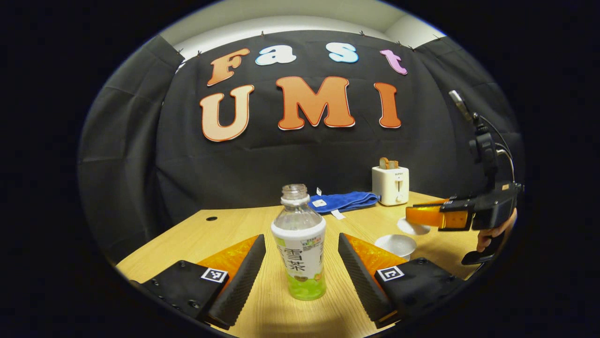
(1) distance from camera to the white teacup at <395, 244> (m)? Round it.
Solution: Depth: 0.22 meters.
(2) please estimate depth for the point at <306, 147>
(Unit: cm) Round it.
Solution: Somewhere near 68 centimeters.
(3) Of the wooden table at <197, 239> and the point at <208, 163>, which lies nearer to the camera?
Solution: That's the wooden table at <197, 239>.
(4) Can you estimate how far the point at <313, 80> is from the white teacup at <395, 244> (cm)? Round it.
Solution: Around 82 centimeters, point to point.
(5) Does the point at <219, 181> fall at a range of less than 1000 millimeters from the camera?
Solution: yes
